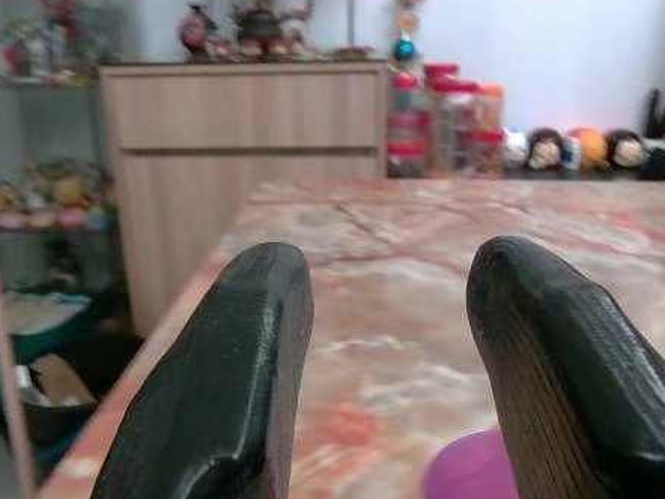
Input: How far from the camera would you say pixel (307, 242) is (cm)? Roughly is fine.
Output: It's 69 cm away.
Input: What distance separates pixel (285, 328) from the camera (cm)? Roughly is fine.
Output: It's about 7 cm away.
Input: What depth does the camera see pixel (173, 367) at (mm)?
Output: Maybe 66 mm.
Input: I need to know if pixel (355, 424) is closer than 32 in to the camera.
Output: yes
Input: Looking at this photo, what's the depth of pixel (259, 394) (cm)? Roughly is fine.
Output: I'd say 6 cm.
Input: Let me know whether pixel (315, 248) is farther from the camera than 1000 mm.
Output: no
